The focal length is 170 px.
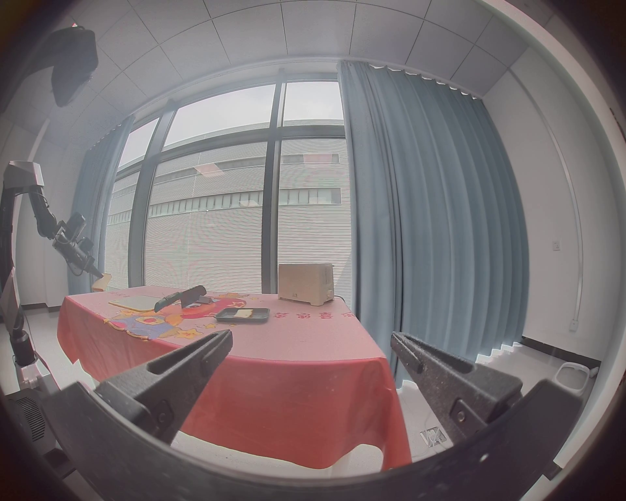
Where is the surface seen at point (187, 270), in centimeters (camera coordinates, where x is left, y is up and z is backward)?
(108.3, -16.3, -126.8)

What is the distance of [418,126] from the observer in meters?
1.044

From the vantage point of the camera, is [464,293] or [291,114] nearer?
[464,293]

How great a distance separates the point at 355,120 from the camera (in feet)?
3.390

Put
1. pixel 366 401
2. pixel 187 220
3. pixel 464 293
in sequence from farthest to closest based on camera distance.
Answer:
pixel 187 220 > pixel 464 293 > pixel 366 401

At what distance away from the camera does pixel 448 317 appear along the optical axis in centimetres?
96.8

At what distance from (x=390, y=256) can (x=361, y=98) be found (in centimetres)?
120.3

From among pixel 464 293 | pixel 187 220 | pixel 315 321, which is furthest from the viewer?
pixel 187 220

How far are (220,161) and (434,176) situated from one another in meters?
1.750

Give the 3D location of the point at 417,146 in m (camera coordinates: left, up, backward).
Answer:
(-0.763, 0.776, -1.022)

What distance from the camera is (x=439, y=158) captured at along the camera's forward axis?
1022 mm

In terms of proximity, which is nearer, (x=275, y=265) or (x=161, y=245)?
(x=275, y=265)

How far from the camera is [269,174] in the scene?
3.824 feet

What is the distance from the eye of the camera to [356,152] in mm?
1027

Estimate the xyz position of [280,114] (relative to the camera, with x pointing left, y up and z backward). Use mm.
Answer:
(292, 1193, -1234)

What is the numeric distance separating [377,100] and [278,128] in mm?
849

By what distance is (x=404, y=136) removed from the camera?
103.8 centimetres

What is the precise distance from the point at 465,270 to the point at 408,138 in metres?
1.063

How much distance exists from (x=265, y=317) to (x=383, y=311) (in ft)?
2.335

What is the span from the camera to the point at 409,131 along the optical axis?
103.7cm

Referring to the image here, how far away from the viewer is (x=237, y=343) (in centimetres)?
31.2

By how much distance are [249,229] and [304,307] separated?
2.840ft

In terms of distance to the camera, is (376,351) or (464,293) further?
(464,293)
